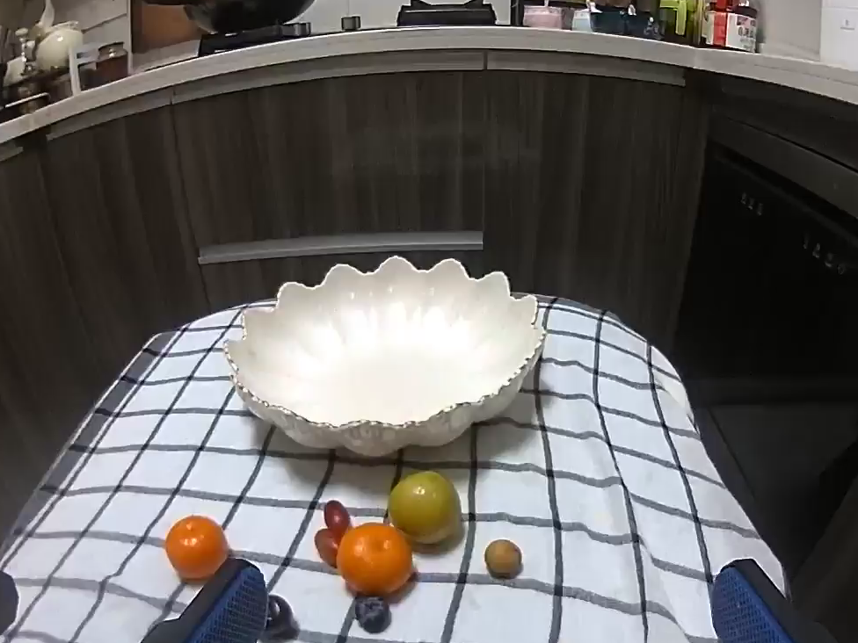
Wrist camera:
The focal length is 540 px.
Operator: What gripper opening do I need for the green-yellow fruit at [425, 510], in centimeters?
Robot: About 4.6cm, judging by the image.
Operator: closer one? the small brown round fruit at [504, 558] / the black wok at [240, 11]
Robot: The small brown round fruit.
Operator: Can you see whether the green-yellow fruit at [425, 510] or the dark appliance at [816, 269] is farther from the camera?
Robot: The dark appliance.
